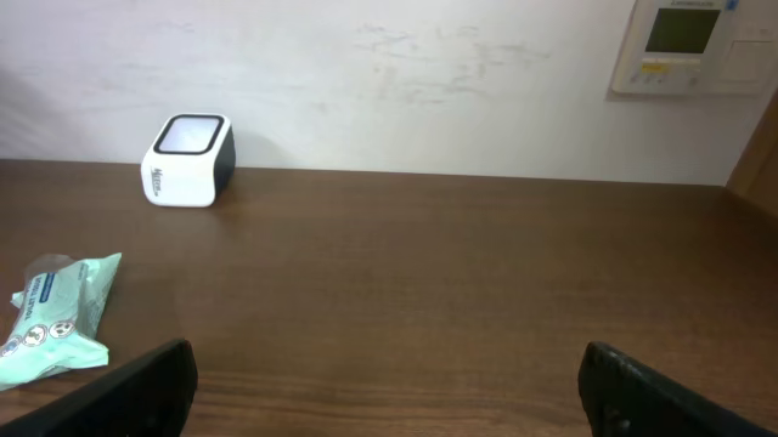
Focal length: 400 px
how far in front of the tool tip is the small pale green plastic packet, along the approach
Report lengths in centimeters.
Approximately 13.3 centimetres.
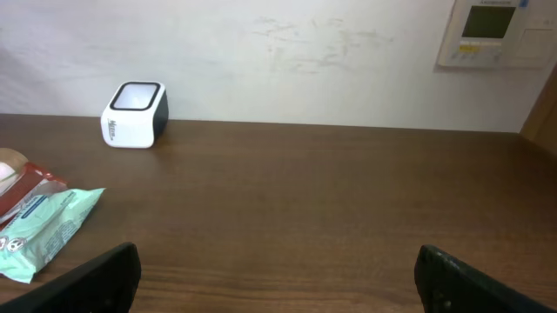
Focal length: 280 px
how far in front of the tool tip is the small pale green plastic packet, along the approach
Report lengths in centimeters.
Approximately 15.3 centimetres.
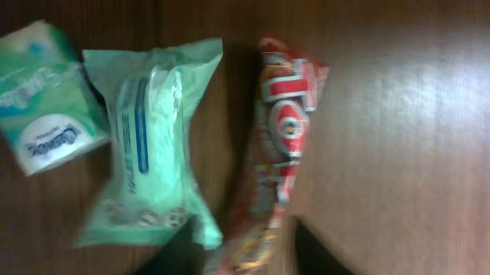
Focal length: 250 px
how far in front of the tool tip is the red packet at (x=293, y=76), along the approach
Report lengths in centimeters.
Approximately 6.5 centimetres.
